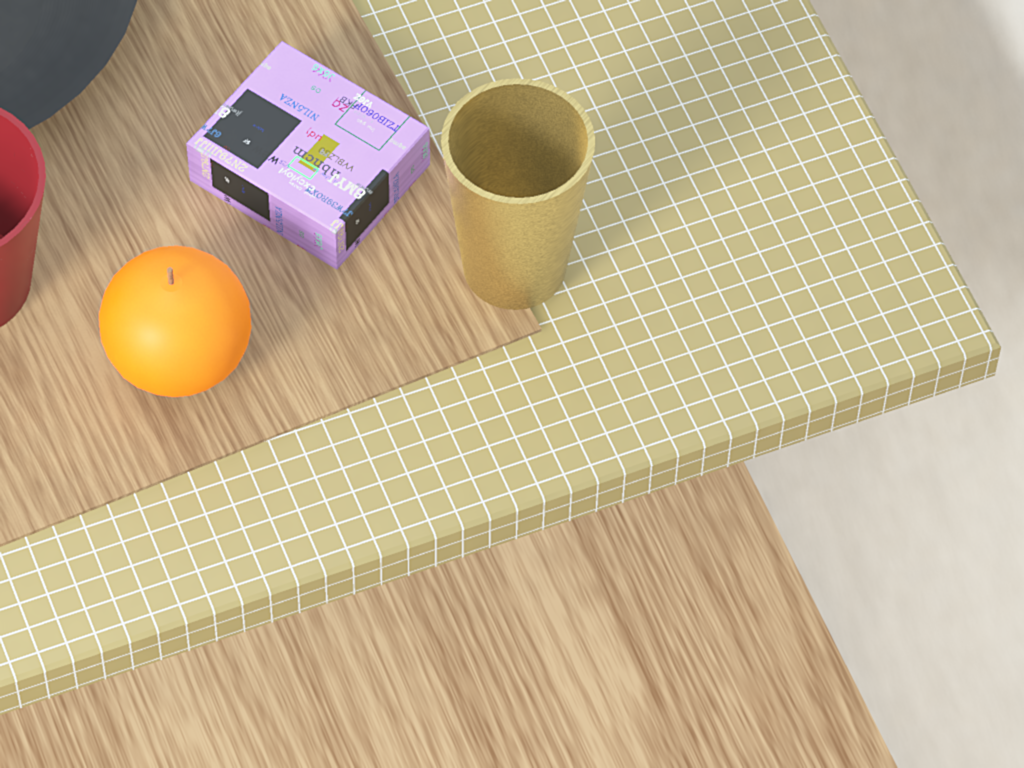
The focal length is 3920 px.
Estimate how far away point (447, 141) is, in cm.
167.8
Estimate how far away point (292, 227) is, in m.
1.755
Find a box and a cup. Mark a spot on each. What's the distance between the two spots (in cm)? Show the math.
Box: at (309, 154), depth: about 175.5 cm
Cup: at (516, 161), depth: about 173.5 cm
Difference across the image: about 9.3 cm
Depth difference = 175.5 - 173.5 = 2.0 cm
Straight-line distance = sqrt(difference across the image^2 + depth difference^2) = sqrt(9.3^2 + 2.0^2) = 9.5 cm
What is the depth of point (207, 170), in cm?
176.5
